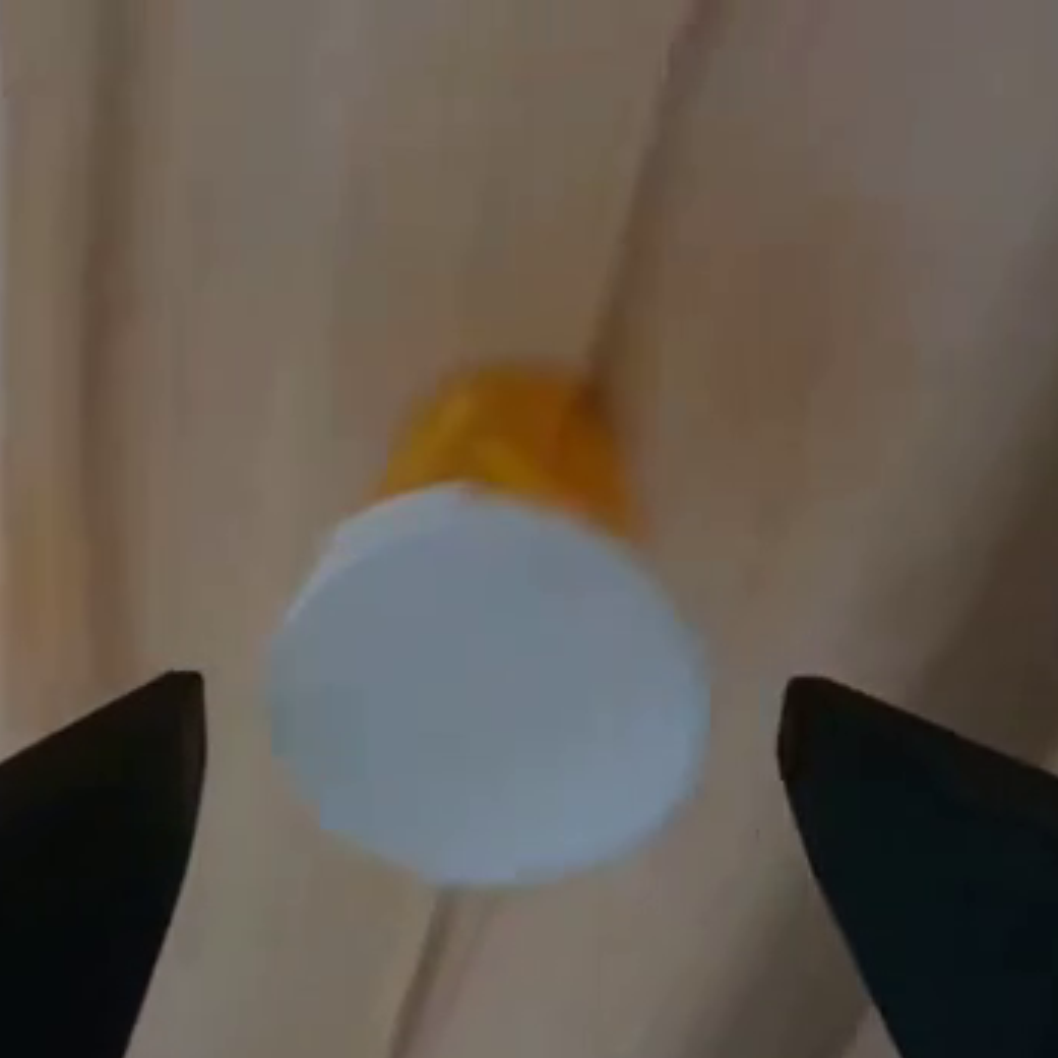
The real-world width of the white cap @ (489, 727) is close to 1.7 in.
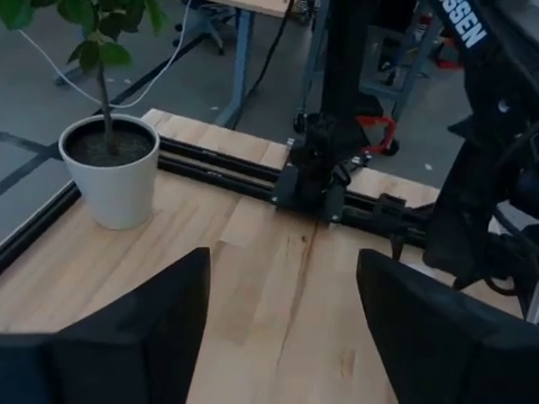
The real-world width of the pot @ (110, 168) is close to 4.8 in.
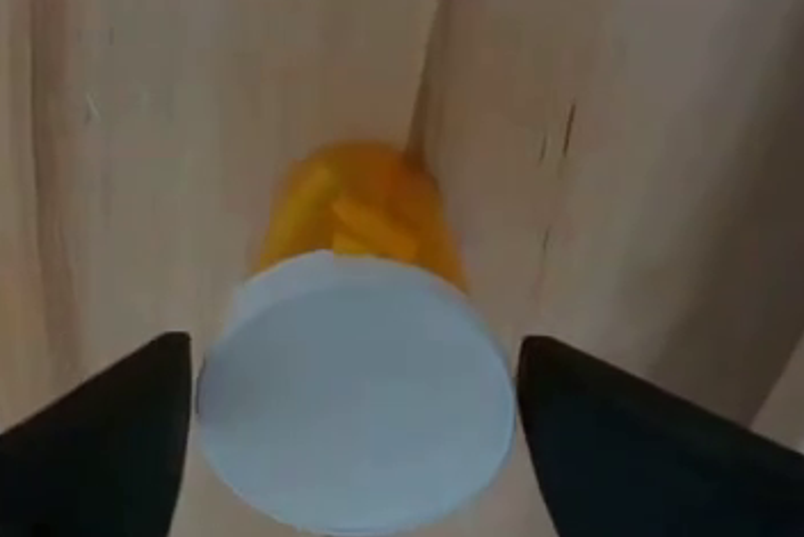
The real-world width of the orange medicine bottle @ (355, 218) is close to 1.5 in.
